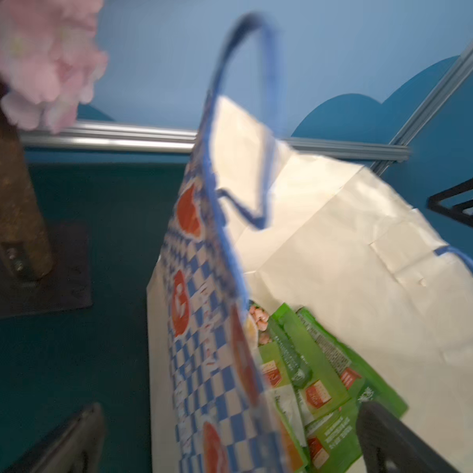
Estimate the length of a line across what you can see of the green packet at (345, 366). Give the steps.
Actual size ≈ 3.3 cm
Endpoints: (337, 375), (358, 355)
Size in the image = √((358 − 337)² + (375 − 355)²) = 29 px
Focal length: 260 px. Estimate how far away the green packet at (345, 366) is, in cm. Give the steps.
Depth = focal length × actual size ÷ size in the image = 260 × 3.3 ÷ 29 = 29.6 cm
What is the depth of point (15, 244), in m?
0.285
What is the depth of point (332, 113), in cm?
64.1
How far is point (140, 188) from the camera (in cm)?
48.4
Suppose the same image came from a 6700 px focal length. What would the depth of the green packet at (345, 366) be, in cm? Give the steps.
Depth = focal length × actual size ÷ size in the image = 6700 × 3.3 ÷ 29 = 762.4 cm
